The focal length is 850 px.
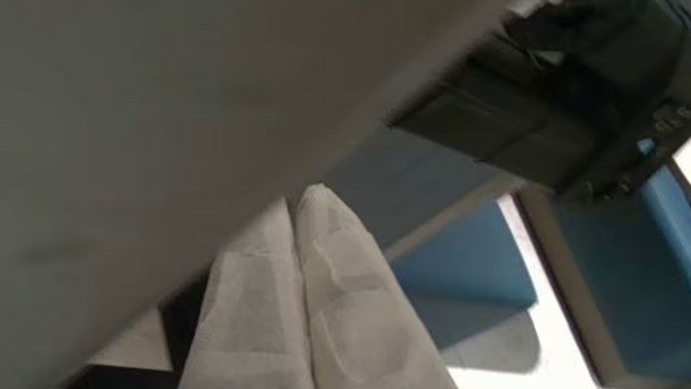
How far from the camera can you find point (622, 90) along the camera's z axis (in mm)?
446

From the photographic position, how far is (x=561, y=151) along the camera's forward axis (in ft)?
1.518

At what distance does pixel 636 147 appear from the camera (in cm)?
47.1

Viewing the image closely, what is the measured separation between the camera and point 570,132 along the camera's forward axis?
45.5cm

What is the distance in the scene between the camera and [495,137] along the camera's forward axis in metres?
0.439

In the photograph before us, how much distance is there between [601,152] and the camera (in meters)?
0.471
